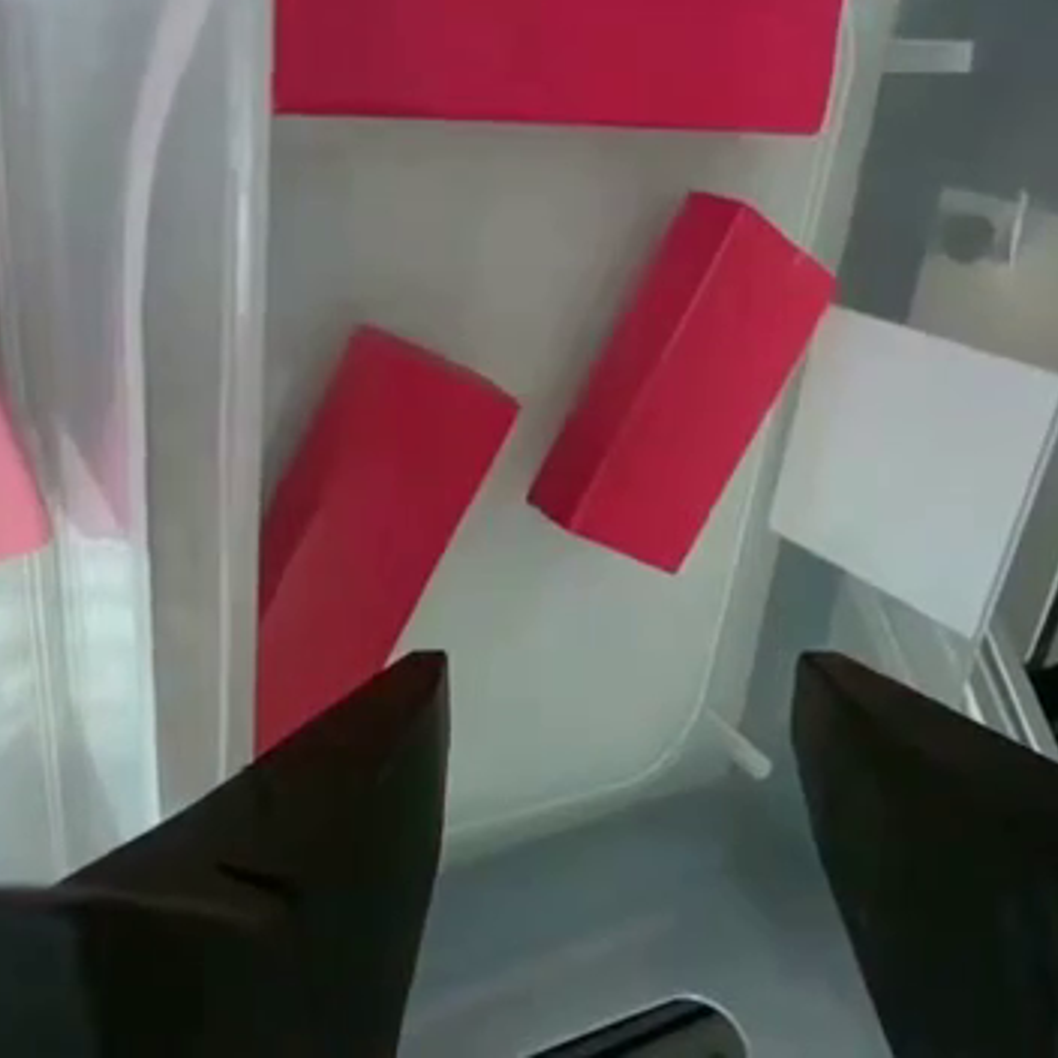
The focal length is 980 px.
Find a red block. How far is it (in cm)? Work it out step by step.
Pixel: (737, 293)
Endpoints: (598, 541), (770, 227)
Size in the image = √((770 - 598)² + (541 - 227)²) = 358 px
Real size ≈ 6.2 cm
Depth = focal length × real size / size in the image = 980 × 6.2 / 358 = 17.0 cm
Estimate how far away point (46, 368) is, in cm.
13.2
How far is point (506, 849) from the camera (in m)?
0.21
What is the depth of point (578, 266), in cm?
17.1
